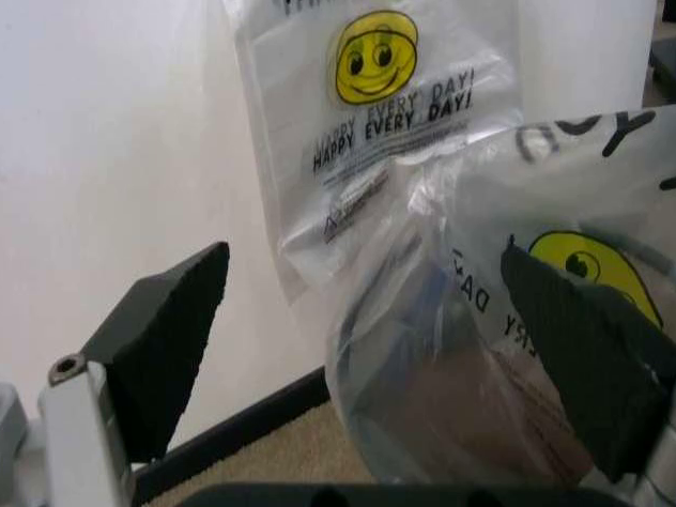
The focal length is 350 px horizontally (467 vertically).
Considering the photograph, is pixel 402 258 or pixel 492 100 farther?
pixel 492 100

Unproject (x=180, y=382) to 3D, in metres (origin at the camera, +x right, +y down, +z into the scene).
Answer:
(-0.043, 0.027, 0.094)

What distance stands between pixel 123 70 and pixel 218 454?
415mm

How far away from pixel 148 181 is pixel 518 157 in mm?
375

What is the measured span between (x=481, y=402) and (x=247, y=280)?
11.99 inches

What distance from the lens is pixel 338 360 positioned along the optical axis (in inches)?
9.30

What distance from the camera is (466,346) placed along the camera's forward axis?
1.009 ft

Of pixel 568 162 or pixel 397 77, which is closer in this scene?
pixel 568 162

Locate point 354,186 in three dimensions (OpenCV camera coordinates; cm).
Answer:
(2.1, -6.3, 43.6)

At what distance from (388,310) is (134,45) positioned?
1.064 feet

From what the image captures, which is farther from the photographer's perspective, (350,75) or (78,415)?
(350,75)

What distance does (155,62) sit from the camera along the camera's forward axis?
1.179 feet

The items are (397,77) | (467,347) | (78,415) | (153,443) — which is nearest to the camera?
(78,415)

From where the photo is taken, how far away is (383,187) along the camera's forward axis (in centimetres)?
45.5

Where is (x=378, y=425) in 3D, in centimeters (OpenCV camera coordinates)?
(2.7, 8.5, 22.9)

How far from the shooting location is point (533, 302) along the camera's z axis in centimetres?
10.5

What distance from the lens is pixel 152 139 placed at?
1.246 ft

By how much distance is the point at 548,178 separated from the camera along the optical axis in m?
0.25

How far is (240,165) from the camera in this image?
42.0 cm

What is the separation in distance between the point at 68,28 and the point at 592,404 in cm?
44.6

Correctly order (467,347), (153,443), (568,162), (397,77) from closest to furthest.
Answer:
(153,443) → (568,162) → (467,347) → (397,77)

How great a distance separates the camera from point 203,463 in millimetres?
524

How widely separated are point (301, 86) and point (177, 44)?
137 millimetres
